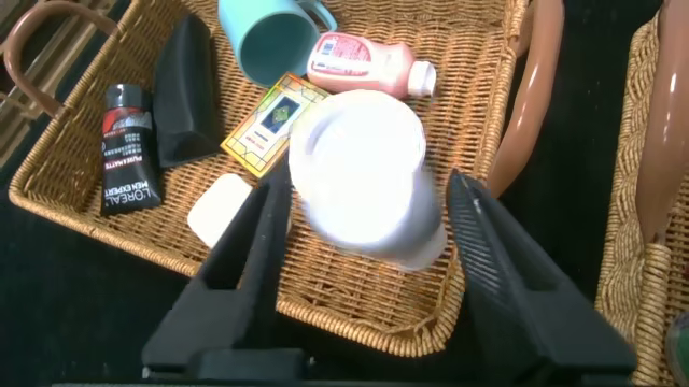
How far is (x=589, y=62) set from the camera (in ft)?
0.92

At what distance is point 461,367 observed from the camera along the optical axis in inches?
8.90

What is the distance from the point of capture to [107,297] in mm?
326

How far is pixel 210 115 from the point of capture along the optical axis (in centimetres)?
33.6

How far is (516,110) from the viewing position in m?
0.16

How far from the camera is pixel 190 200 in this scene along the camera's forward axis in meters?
0.34

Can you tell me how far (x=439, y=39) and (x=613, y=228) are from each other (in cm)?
21.2

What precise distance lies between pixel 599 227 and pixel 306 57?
276 millimetres

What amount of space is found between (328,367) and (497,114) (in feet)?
0.67

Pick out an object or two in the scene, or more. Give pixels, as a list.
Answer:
- white bottle-shaped brush (366,176)

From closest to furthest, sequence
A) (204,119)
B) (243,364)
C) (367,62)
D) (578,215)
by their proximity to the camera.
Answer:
(243,364)
(578,215)
(367,62)
(204,119)

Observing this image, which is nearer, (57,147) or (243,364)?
(243,364)

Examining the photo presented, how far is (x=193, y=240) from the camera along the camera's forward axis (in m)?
0.32

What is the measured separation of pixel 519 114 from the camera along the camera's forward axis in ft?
0.51

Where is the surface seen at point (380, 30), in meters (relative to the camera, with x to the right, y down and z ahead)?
(0.038, -0.166, 0.346)

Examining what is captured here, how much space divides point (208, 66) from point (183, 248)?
19.4 centimetres

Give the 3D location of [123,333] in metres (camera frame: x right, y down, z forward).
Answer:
(-0.193, 0.120, 0.305)

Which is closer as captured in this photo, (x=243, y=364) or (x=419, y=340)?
(x=243, y=364)
